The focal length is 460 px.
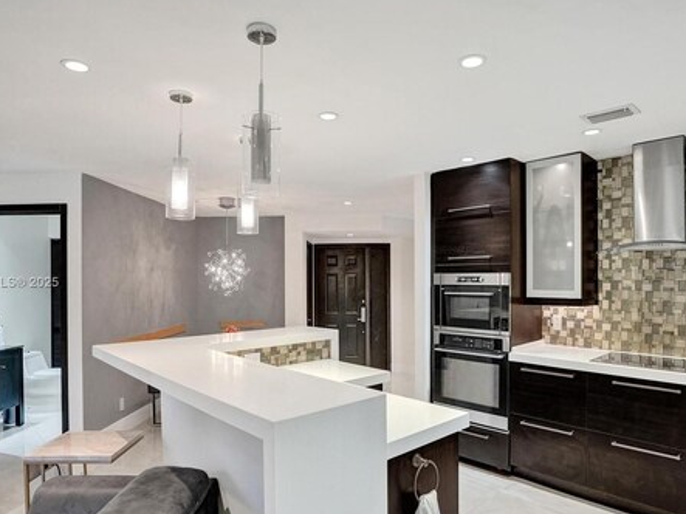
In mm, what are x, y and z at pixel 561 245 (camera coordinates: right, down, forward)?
(1728, -83, 3589)

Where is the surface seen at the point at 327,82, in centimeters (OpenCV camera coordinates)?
(-7, -84, 231)

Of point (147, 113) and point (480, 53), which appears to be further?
point (147, 113)

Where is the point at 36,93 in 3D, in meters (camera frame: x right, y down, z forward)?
(-1.57, -0.83, 2.46)

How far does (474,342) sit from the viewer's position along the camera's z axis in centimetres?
376

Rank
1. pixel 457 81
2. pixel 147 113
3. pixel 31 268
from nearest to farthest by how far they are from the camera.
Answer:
pixel 457 81
pixel 147 113
pixel 31 268

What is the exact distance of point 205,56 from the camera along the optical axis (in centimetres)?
205

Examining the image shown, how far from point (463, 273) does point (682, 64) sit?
7.04 ft

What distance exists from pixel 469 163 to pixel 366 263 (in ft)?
12.8

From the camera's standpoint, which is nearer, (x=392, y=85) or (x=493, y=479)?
(x=392, y=85)

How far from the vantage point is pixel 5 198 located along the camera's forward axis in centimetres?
432

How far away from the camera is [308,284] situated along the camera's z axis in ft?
24.9

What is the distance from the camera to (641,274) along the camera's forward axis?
347 cm

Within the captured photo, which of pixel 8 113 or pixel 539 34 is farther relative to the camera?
pixel 8 113

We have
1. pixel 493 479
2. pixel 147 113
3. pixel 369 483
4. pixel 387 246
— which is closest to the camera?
pixel 369 483

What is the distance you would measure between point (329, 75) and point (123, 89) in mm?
1051

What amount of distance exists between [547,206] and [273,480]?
3.26 m

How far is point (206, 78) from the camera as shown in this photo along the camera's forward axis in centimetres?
226

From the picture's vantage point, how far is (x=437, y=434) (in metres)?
1.72

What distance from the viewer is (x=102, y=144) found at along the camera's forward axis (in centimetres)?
340

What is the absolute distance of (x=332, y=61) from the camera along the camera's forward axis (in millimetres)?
2079

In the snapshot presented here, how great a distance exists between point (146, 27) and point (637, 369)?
3293mm

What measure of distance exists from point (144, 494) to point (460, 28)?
6.59 feet
